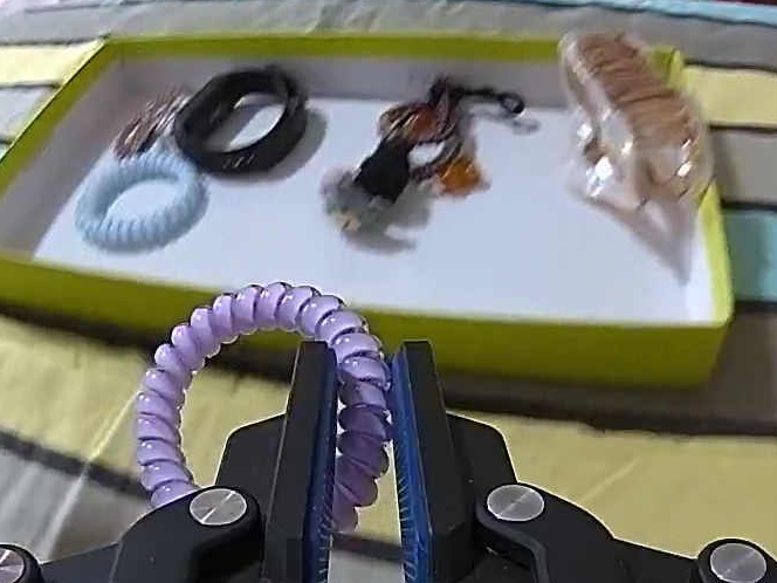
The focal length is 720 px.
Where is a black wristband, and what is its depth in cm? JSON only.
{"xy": [208, 109], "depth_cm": 32.0}
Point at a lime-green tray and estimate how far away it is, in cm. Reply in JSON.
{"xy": [521, 278], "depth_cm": 24.4}
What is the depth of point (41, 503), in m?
0.195
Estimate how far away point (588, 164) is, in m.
0.272
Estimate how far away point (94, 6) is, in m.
0.470
